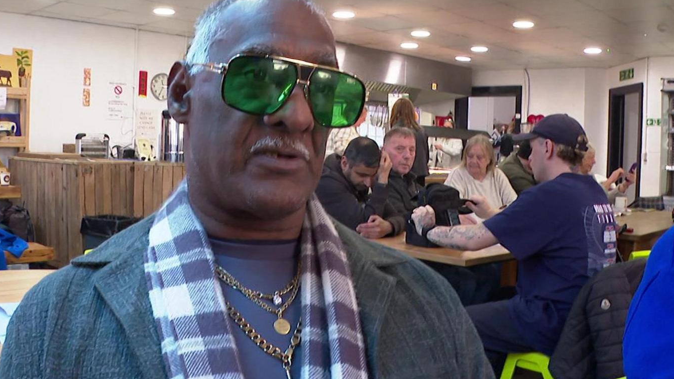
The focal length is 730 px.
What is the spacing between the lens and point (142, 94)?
29.9 feet

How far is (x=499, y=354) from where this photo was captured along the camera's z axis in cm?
313

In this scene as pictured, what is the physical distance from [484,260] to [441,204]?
1.16ft

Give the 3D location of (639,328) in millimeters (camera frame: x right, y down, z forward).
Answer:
(448, 206, 1083)

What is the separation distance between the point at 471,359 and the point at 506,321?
2.18m

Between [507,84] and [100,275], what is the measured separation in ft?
40.7

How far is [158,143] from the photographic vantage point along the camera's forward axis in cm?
855

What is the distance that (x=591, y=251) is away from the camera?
303 cm

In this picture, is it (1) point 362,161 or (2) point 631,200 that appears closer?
(1) point 362,161

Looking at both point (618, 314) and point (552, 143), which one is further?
point (552, 143)

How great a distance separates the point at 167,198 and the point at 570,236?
90.2 inches

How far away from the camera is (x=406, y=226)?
4.01 metres

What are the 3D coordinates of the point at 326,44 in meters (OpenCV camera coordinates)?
(-0.01, -0.19, 0.97)

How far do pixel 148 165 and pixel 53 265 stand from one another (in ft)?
4.22

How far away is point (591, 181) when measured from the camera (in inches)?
125

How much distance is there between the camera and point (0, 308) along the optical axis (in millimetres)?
2184

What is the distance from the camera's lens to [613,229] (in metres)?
3.21

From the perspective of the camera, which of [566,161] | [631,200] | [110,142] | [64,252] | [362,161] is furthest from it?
[631,200]

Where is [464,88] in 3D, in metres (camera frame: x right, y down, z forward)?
(2.19, -1.75, 12.52)

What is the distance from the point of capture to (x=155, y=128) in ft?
30.5

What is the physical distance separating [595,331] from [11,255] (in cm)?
377

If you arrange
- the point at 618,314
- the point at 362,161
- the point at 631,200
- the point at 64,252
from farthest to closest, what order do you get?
the point at 631,200
the point at 64,252
the point at 362,161
the point at 618,314

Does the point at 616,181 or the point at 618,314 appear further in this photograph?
the point at 616,181
